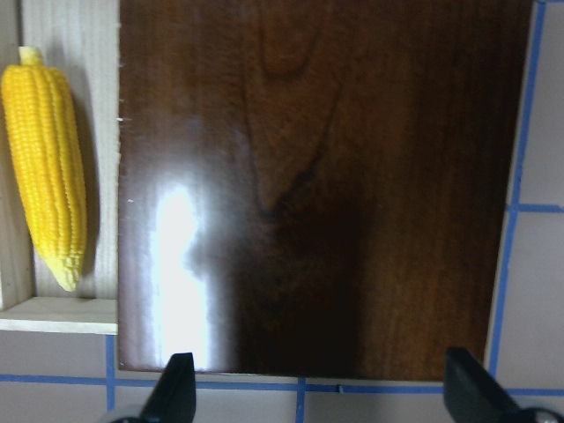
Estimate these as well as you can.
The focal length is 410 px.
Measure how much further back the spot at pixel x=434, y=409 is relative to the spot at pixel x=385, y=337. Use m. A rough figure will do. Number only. 0.22
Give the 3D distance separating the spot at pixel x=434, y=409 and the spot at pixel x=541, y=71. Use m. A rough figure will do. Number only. 0.43
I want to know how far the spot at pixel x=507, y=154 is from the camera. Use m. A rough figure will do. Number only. 0.28
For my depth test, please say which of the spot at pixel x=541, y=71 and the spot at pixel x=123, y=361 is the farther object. spot at pixel x=541, y=71
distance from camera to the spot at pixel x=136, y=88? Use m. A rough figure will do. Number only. 0.28
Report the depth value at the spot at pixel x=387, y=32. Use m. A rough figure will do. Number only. 0.26
